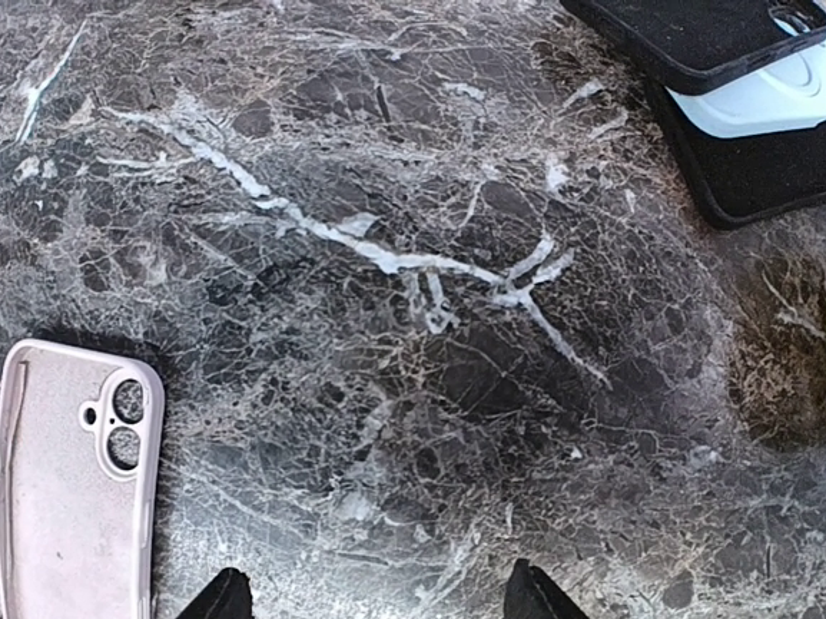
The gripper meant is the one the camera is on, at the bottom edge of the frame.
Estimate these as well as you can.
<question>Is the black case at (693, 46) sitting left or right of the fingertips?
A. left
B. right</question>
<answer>B</answer>
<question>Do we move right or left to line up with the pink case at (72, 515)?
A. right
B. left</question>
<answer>B</answer>
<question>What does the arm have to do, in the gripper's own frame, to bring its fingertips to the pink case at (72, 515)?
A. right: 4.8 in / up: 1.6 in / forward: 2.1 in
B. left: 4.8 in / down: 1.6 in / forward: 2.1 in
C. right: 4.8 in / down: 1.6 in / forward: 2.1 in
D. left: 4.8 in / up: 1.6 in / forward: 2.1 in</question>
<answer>B</answer>
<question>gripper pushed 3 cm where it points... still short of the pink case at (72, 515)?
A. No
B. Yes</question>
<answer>B</answer>
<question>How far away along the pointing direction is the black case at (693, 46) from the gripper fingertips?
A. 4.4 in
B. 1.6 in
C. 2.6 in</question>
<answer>A</answer>
